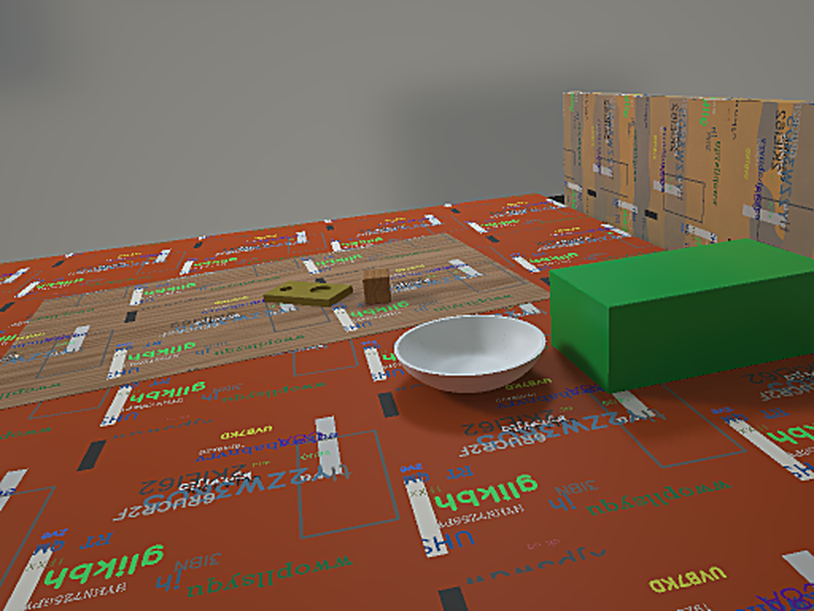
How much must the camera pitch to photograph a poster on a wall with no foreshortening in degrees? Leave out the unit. 20
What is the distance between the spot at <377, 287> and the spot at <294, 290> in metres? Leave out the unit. 0.114
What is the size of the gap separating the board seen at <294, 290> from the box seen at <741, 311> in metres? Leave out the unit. 0.267
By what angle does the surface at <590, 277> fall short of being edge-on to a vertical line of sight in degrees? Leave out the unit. 90
